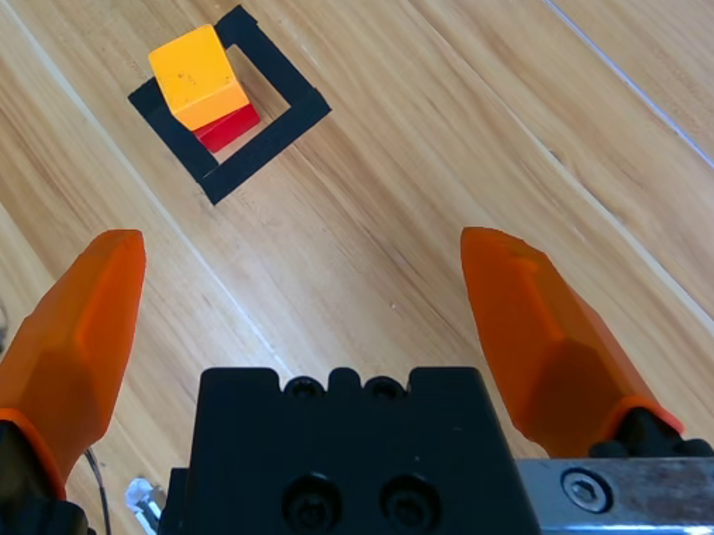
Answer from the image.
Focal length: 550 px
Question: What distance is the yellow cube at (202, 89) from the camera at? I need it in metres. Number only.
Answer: 0.300

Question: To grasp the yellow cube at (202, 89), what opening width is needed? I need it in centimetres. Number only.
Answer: 4.0

